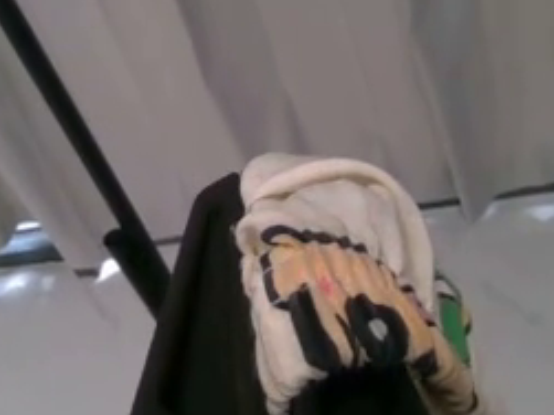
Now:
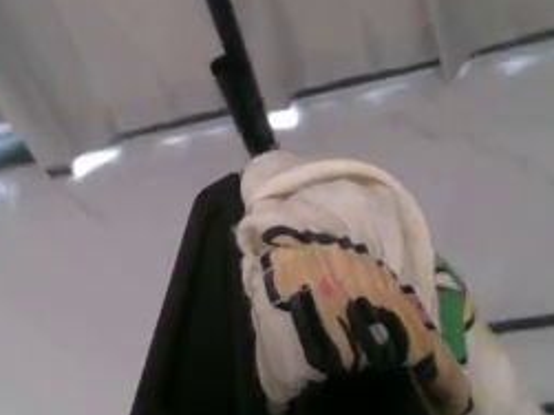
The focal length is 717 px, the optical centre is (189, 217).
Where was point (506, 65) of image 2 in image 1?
[535, 210]
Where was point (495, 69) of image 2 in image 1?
[522, 214]
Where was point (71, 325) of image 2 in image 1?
out of view
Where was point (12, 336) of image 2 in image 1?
out of view
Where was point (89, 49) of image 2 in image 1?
[116, 162]
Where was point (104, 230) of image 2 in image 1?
[114, 337]
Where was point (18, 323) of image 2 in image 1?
out of view
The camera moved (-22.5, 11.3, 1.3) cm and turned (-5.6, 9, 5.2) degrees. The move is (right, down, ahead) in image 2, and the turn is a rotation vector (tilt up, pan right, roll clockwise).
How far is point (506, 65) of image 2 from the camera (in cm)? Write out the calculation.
Same point in image 1: (535, 210)
Lens distortion: small
With the camera's turn undone = (535, 210) rotated by (5.6, -9, -5.2) degrees = (402, 117)
Shift in x = 402 - 506 = -104 px
Pixels from centre = 402 - 189 = 213 px
Depth = (focal length * move right - pixels from centre * move ahead) / shift = (717 * (-22.5) - 213 * 1.3) / (-104) = (-16132.5 - 276.9) / (-104) = -16409.4 / (-104) = 157.8 cm
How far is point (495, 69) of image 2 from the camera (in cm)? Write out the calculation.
Same point in image 1: (522, 214)
Lens distortion: small
With the camera's turn undone = (522, 214) rotated by (5.6, -9, -5.2) degrees = (391, 122)
Shift in x = 391 - 495 = -104 px
Pixels from centre = 391 - 189 = 202 px
Depth = (focal length * move right - pixels from centre * move ahead) / shift = (717 * (-22.5) - 202 * 1.3) / (-104) = (-16132.5 - 262.6) / (-104) = -16395.1 / (-104) = 157.6 cm
